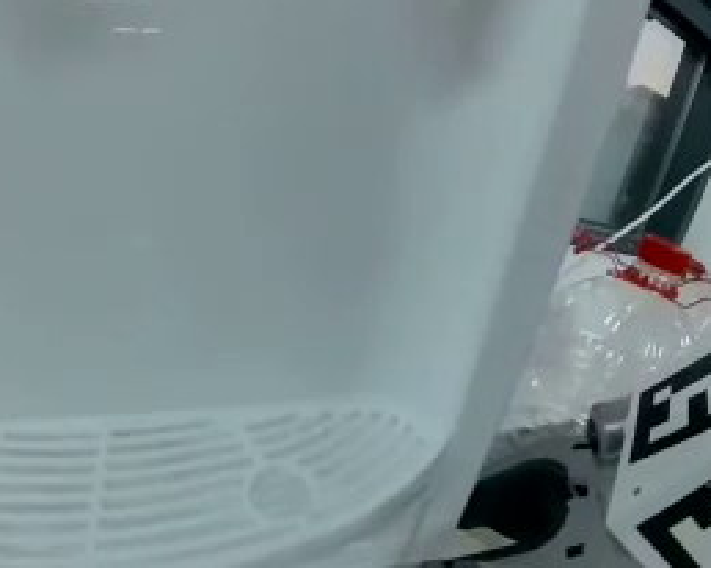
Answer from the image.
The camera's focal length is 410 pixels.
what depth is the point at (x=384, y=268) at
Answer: Estimated at 14.3 centimetres.
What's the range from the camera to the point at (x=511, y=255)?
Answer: Somewhere near 12.6 centimetres.
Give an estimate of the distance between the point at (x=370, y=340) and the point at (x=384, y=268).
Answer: About 2.8 centimetres.
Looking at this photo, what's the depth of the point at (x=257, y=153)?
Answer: Roughly 11.9 centimetres.
